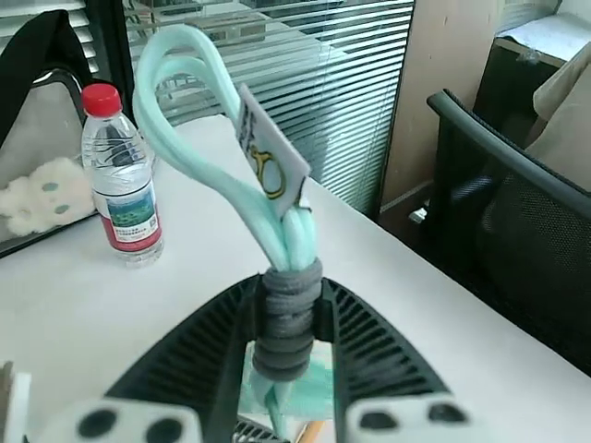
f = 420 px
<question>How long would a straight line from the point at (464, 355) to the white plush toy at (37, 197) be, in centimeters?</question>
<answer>Looks like 52.6 cm.</answer>
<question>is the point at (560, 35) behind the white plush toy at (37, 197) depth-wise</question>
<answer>yes</answer>
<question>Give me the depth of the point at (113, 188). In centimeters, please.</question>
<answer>It's about 42.7 cm away.</answer>
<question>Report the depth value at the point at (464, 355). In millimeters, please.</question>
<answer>That's 485 mm.</answer>
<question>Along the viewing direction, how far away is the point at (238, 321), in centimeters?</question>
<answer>It's roughly 11.0 cm from the lens.</answer>
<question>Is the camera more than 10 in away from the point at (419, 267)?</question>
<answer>yes</answer>
